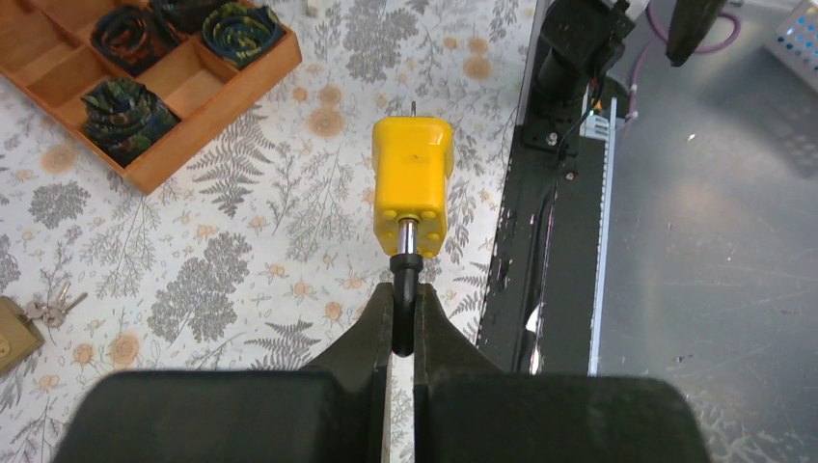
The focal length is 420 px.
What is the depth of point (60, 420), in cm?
39.1
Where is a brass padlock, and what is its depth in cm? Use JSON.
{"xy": [21, 338], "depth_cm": 40.1}
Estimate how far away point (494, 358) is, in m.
0.43
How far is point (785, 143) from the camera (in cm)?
54.9
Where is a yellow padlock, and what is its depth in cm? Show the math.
Pixel: (413, 140)
Edge pixels: (375, 187), (446, 187)
Size in the image = 446 - 375 = 71 px
Physical size: about 2.3 cm
Distance = focal length * physical size / size in the image = 420 * 2.3 / 71 = 13.6 cm
